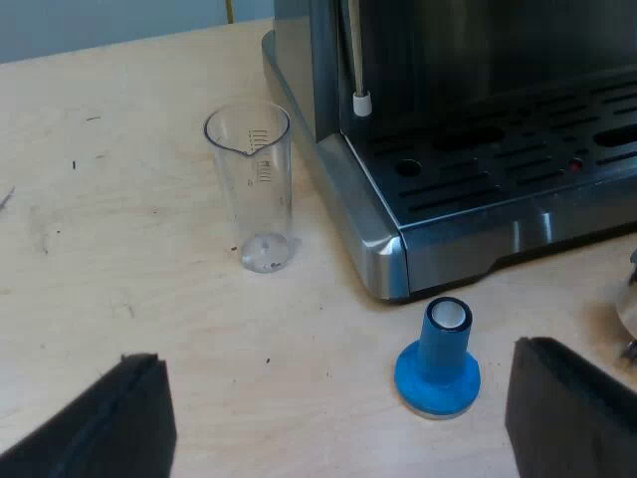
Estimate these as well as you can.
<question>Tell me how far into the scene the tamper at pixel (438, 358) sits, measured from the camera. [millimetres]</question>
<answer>338 mm.</answer>
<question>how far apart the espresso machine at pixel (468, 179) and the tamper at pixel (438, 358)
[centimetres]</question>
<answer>14 cm.</answer>
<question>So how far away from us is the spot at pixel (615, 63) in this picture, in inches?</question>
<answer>20 in.</answer>
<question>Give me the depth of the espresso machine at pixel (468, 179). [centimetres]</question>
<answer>41 cm.</answer>
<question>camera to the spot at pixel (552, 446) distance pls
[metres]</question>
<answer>0.10 m.</answer>
